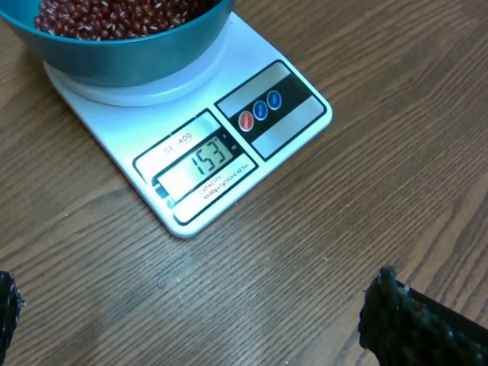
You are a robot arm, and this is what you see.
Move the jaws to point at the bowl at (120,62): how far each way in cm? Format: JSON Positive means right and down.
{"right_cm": -4.1, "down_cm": -3.4}
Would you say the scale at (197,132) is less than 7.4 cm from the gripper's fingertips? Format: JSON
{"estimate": false}
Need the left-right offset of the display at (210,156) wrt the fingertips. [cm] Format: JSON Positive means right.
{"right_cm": 0.9}
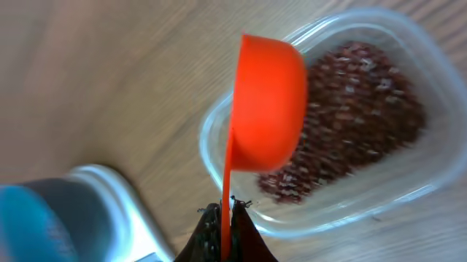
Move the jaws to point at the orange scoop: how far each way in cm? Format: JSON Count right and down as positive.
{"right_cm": 1.7, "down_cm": -4.4}
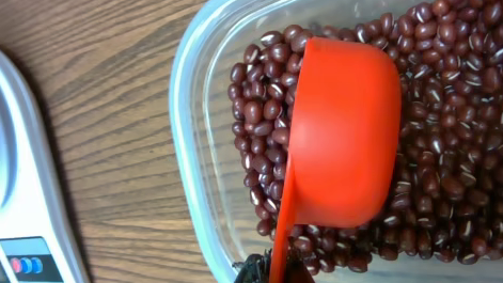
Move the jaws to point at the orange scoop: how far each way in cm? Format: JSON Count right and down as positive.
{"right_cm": 1.7, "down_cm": -4.0}
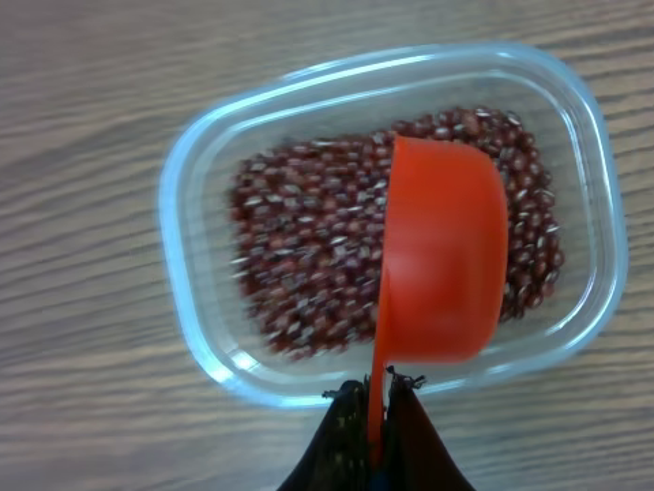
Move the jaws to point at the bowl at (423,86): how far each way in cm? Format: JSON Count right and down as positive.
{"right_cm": 1.7, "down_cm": -5.1}
